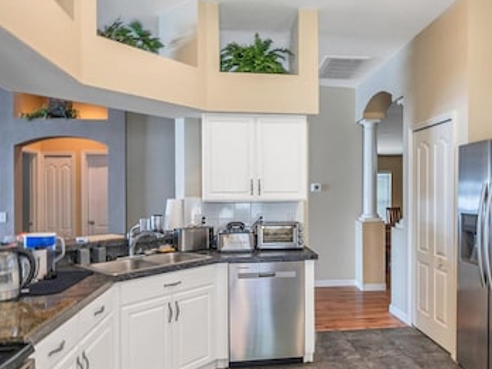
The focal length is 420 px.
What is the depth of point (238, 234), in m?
3.660
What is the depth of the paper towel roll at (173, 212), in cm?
380.9
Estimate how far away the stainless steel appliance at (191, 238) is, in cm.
367.6
